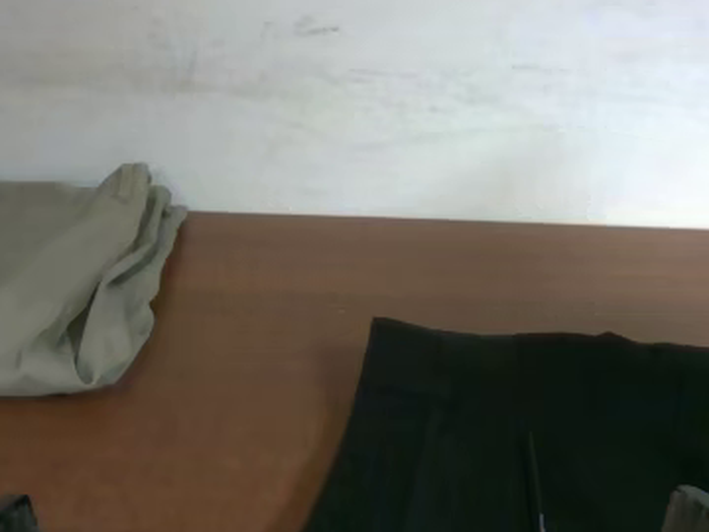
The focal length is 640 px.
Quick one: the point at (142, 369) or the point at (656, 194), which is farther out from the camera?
The point at (656, 194)
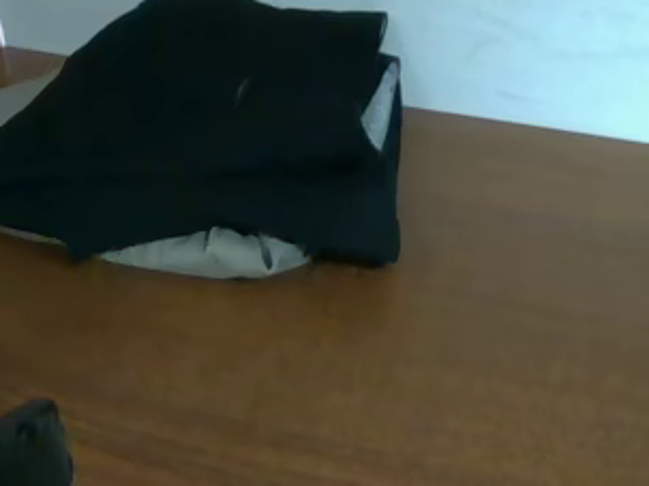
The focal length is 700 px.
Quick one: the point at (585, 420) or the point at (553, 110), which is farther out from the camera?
The point at (553, 110)
